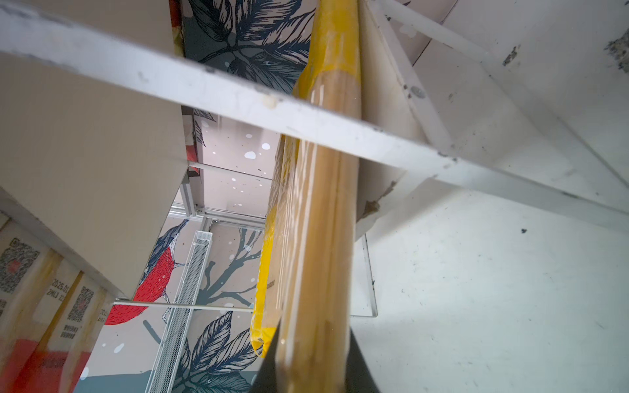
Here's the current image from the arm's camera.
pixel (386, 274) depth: 34 centimetres.
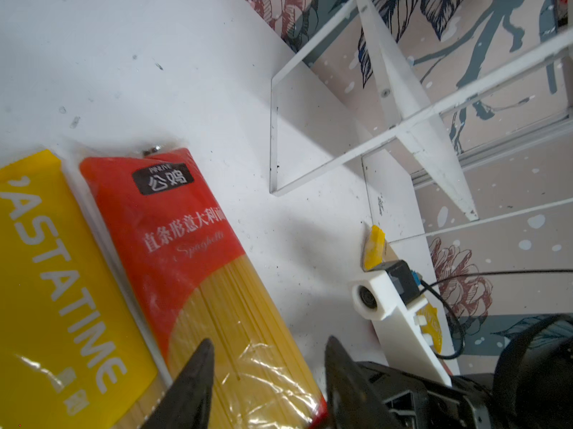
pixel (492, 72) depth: 17 centimetres.
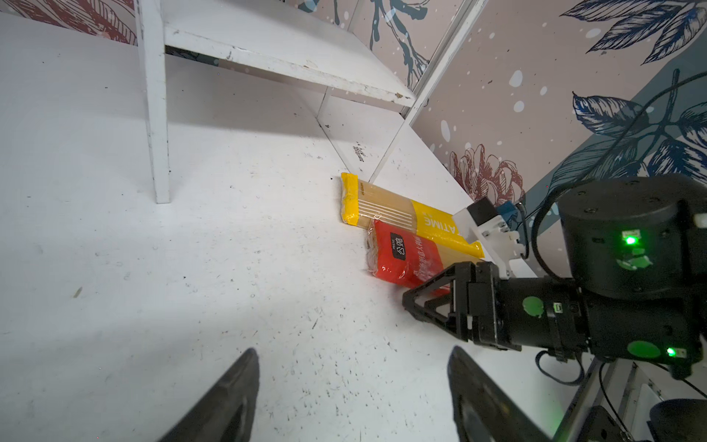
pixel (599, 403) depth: 36 centimetres.
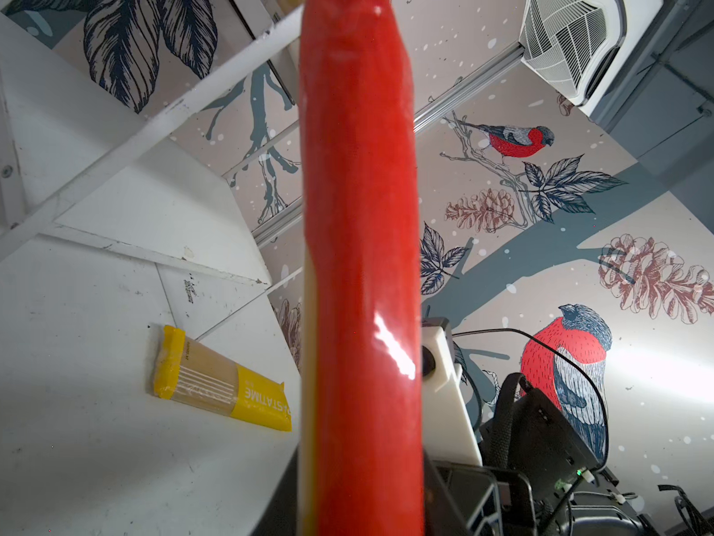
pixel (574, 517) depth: 29 centimetres.
